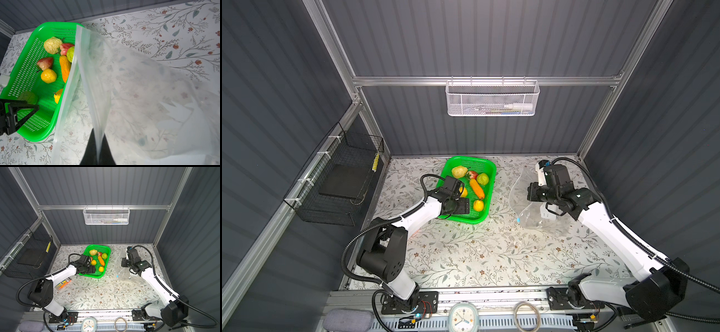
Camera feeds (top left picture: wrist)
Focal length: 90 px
In this image, the depth of the zip-top bag at (142, 85) is roughly 31.8 cm.
The pale leafy ball at (52, 45) lies at roughly 36.0 cm from the camera.
In camera coordinates, the light green ball at (71, 54) has a depth of 31.9 cm.
From the lens, the red strawberry at (45, 63) is about 35.4 cm away.
The spot at pixel (13, 97) sits 31.2 cm from the camera.
The 3D distance between the red strawberry at (45, 63) and the zip-top bag at (142, 85) comes to 38.4 cm.
The depth of the spot at pixel (138, 146) is 27.6 cm.
